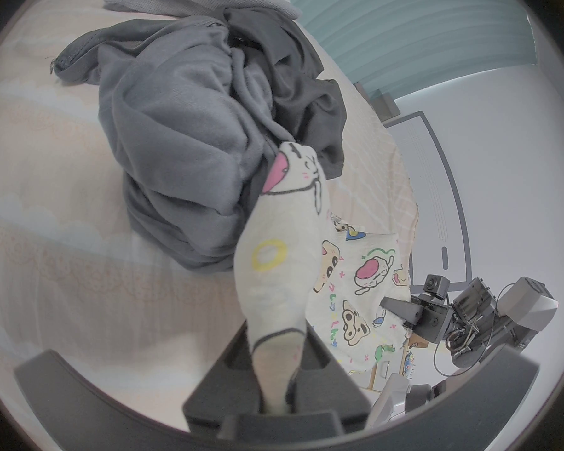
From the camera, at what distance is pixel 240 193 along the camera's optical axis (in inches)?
3.34

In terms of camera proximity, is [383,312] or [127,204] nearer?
[127,204]

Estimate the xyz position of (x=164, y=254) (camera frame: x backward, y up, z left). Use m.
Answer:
(-0.083, -0.017, 0.070)

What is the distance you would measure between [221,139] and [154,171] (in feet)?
0.110

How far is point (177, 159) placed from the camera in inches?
2.29

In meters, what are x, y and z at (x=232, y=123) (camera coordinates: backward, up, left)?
(-0.068, 0.049, 0.024)

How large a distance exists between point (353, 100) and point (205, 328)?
976mm

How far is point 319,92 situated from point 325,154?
52 mm

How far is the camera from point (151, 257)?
0.077 metres

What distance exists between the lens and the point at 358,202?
1.057ft

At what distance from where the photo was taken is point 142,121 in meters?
0.045

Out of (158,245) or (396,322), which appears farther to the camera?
(396,322)

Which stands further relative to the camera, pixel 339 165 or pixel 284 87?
pixel 339 165

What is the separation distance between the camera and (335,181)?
10.23 inches

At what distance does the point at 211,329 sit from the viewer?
9.4 cm

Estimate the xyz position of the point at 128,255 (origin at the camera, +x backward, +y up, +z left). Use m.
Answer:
(-0.068, -0.017, 0.085)

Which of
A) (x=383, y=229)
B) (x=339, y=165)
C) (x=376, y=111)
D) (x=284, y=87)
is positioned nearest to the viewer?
(x=284, y=87)

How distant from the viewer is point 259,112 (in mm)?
78

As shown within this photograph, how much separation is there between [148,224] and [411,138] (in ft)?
5.656

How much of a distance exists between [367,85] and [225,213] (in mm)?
1946

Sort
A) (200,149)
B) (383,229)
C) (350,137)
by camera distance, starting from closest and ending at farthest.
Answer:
(200,149)
(350,137)
(383,229)

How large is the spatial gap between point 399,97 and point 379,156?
125.4cm

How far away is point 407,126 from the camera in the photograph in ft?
3.615
